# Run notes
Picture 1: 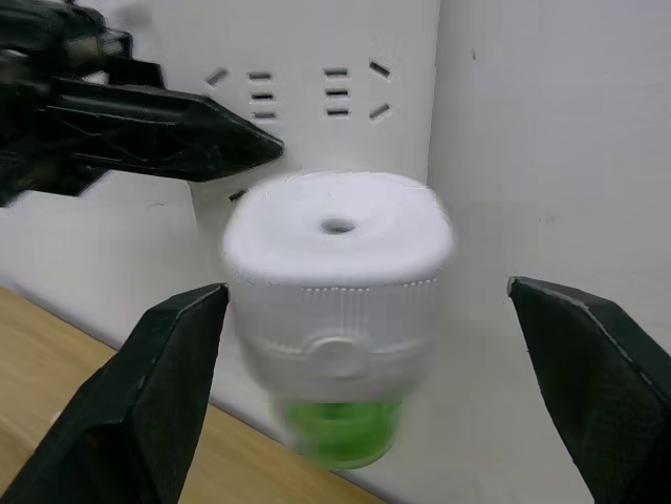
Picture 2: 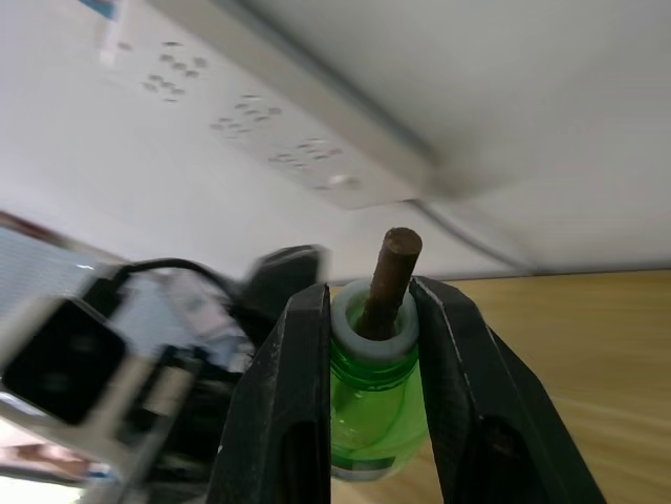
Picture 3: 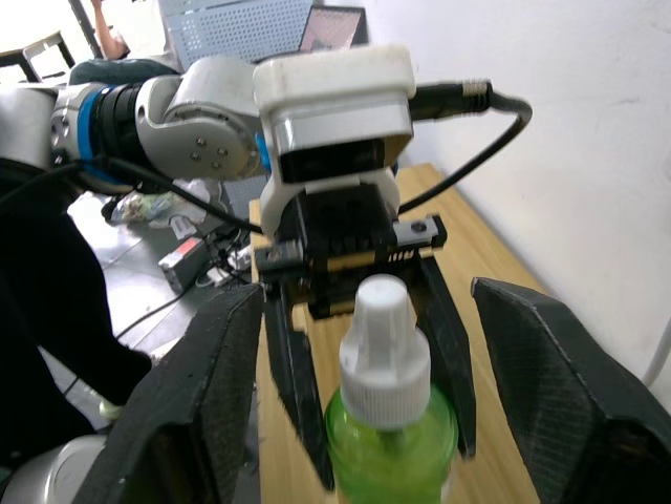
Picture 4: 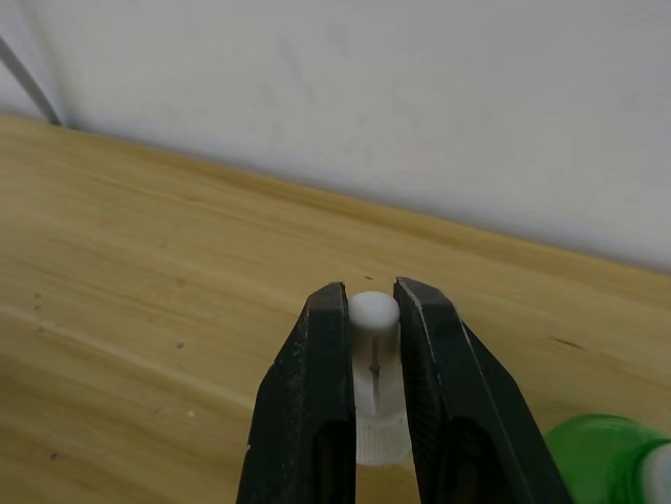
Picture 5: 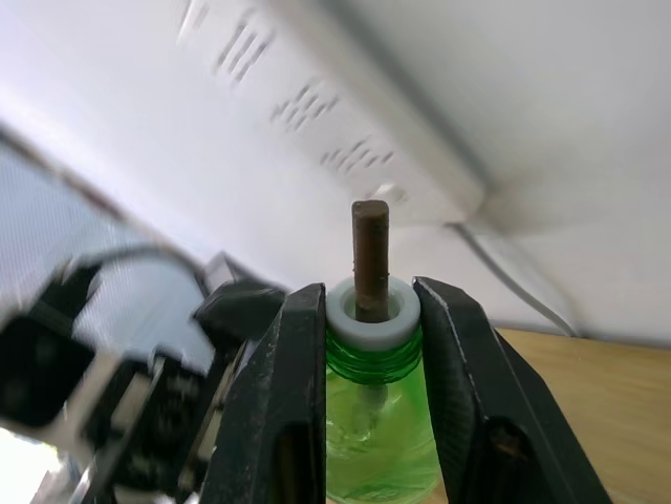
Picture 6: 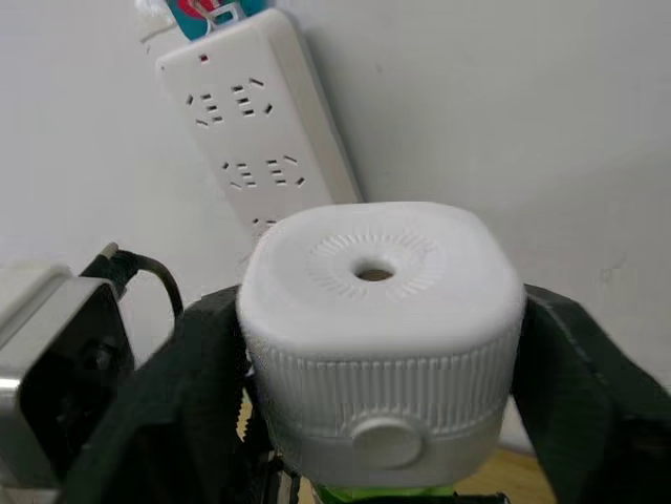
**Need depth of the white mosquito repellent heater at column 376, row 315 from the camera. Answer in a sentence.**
The camera is 0.070 m from the white mosquito repellent heater at column 376, row 315.

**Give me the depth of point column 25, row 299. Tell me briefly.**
That's 0.093 m.

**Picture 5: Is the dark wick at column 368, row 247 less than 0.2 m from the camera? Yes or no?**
Yes

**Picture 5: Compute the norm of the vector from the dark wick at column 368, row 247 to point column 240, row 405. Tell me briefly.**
Somewhere around 0.037 m.

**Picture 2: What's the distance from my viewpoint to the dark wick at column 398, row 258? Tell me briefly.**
Roughly 0.071 m from the viewpoint.

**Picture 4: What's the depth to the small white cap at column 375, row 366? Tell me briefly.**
Approximately 0.094 m.

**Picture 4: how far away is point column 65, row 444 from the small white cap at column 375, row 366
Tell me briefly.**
0.101 m

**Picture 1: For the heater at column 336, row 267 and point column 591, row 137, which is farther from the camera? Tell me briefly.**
Point column 591, row 137 is further.

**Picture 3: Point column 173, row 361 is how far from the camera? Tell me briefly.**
It's roughly 0.069 m from the lens.

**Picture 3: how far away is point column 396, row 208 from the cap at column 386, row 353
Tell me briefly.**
It's about 0.093 m.

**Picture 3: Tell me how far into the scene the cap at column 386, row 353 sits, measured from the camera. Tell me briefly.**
I'd estimate 0.104 m.

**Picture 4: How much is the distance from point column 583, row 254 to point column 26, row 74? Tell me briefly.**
About 0.275 m apart.

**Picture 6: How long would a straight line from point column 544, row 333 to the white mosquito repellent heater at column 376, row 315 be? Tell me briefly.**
0.032 m or so.

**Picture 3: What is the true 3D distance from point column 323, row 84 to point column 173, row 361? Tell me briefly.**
Somewhere around 0.081 m.

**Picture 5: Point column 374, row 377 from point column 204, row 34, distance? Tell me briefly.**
Just about 0.185 m.

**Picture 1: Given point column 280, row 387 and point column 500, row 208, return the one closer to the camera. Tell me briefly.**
The nearer one is point column 280, row 387.

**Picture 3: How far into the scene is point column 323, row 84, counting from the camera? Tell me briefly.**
Around 0.112 m.

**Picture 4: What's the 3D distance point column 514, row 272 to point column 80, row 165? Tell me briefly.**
Roughly 0.204 m.

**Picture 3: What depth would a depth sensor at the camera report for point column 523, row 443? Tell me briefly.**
Estimated at 0.079 m.

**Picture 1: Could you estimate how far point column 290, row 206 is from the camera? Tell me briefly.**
The camera is 0.121 m from point column 290, row 206.

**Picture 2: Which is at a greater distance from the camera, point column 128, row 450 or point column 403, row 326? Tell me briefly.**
point column 128, row 450

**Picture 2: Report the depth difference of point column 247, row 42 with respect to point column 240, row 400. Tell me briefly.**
It's 0.110 m deeper.

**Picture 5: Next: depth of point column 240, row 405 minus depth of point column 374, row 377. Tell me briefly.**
Approximately -0.026 m.

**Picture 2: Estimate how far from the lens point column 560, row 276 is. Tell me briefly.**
Maybe 0.345 m.

